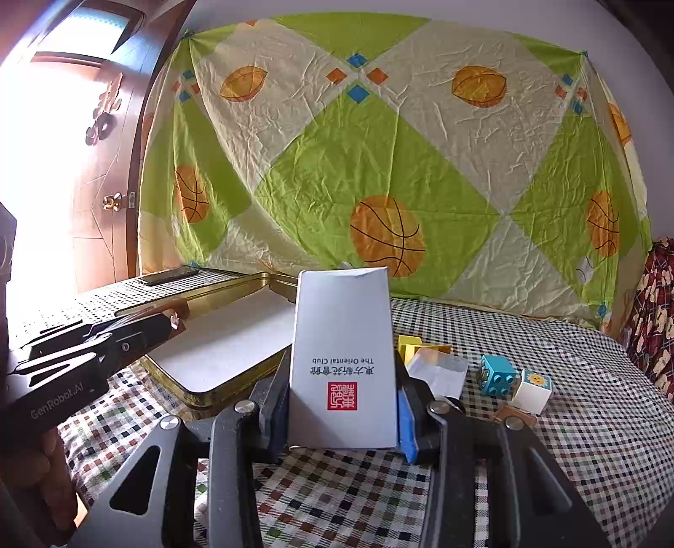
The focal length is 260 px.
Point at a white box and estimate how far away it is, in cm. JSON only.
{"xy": [342, 369], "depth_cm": 9.4}
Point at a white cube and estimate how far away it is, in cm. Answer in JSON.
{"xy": [534, 389], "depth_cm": 19.2}
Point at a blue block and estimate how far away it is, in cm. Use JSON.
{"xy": [499, 373], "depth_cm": 22.2}
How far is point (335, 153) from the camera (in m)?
0.475
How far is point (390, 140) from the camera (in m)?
0.447
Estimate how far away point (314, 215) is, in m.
0.522
